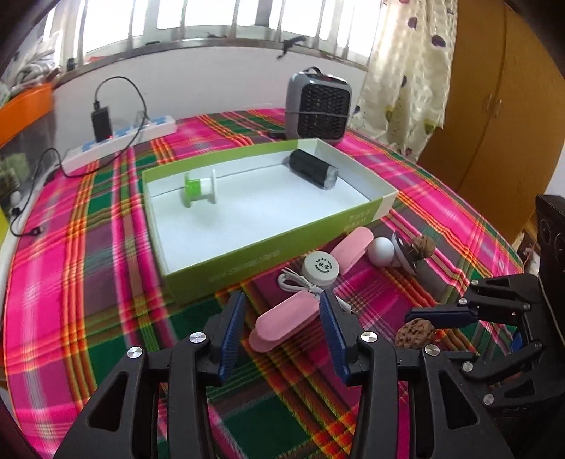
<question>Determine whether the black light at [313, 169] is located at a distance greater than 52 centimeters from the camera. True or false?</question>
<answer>False</answer>
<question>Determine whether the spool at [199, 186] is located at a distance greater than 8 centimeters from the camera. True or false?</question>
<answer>True</answer>
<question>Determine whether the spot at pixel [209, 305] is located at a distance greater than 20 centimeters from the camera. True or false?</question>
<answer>False</answer>
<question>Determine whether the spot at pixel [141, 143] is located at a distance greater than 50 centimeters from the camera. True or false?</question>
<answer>False</answer>
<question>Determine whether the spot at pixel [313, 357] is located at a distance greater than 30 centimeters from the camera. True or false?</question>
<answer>False</answer>
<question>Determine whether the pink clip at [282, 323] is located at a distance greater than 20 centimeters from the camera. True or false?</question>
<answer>False</answer>
